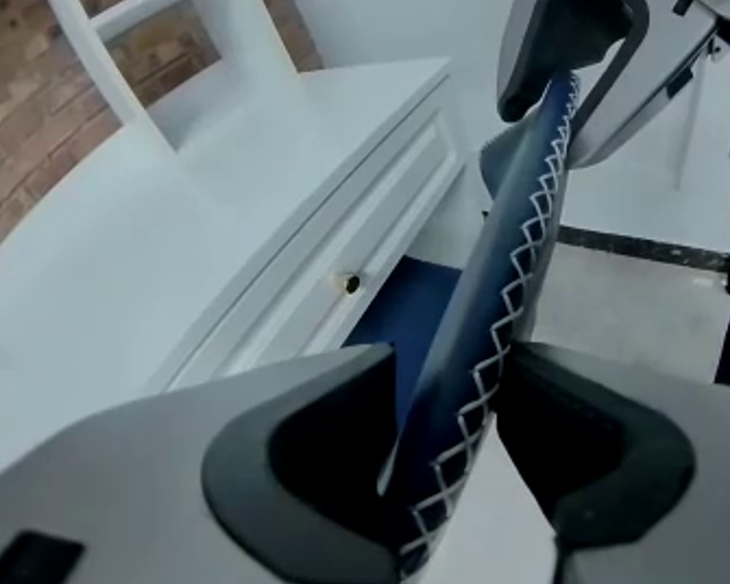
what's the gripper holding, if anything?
it's got a dark blue item with white zigzag stitching along its edge between its jaws.
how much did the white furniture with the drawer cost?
can't tell from the photo
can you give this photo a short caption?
robot grippers at work beside a white drawer
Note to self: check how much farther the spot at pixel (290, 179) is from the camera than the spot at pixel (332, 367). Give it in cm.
Around 22.2 cm
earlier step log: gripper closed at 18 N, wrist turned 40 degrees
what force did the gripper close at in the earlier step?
18 N
